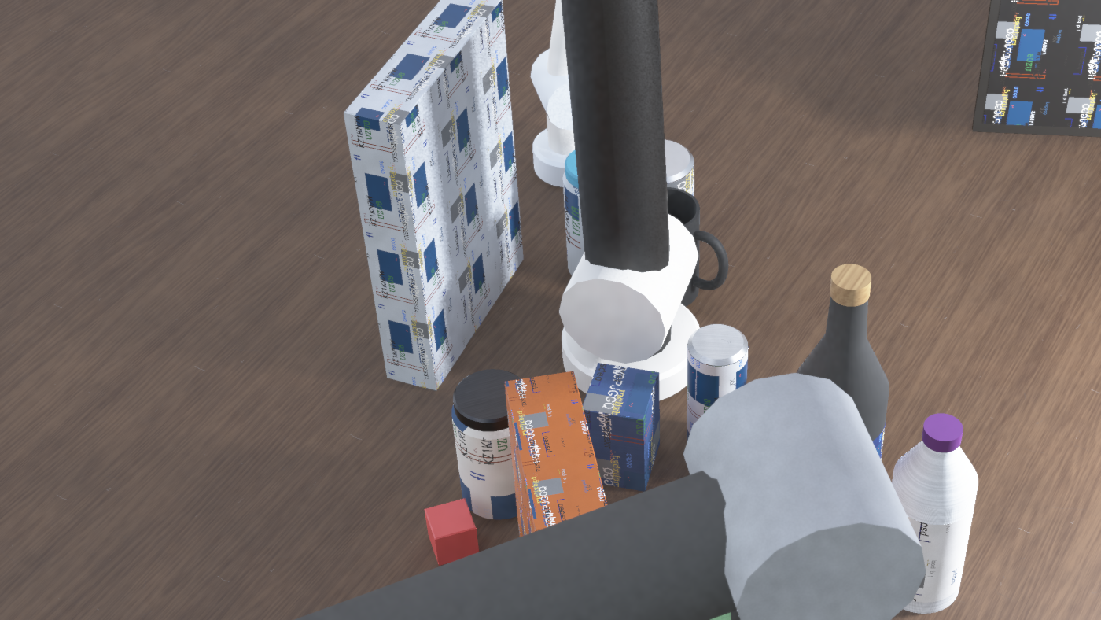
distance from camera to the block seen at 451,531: 1.44 m
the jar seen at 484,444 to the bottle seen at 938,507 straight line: 0.38 m
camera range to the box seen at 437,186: 1.51 m
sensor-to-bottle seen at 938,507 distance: 1.30 m
